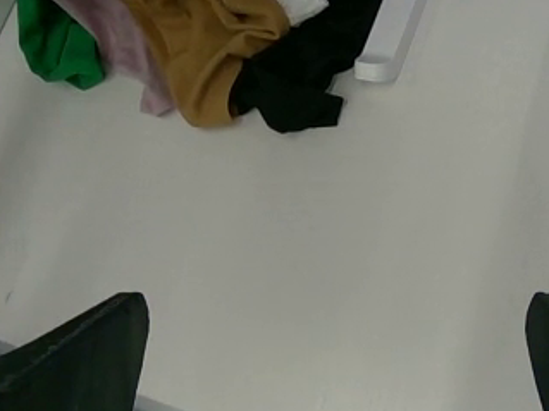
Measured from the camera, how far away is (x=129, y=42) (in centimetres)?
67.1

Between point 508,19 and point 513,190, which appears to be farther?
point 508,19

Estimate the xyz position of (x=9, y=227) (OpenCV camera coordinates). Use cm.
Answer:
(-26.3, 2.3, 70.0)

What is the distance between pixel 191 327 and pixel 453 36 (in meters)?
0.318

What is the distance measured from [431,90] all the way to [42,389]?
0.472m

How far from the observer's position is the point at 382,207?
51.5cm

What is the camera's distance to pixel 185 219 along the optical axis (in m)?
0.600

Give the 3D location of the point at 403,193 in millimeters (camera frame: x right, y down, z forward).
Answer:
(99, -9, 510)

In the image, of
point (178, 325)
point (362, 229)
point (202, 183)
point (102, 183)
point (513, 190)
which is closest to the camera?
point (513, 190)

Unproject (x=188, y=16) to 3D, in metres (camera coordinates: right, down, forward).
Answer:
(-0.078, -0.175, 0.636)

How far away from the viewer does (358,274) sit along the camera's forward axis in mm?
505

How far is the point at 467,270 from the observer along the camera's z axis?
468mm

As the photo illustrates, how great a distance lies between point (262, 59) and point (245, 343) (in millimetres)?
236

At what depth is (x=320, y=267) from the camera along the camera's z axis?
0.522 m

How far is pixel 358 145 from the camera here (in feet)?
1.780

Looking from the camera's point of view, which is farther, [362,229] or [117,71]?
[117,71]

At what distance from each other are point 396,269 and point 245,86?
0.210 meters

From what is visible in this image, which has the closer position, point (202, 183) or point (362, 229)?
point (362, 229)

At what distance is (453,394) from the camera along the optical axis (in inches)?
17.47

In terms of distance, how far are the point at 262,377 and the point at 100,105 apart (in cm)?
33.8

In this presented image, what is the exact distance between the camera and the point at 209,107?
23.78 inches

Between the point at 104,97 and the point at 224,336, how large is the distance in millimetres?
295

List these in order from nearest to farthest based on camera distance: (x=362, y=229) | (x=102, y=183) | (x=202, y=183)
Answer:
(x=362, y=229)
(x=202, y=183)
(x=102, y=183)
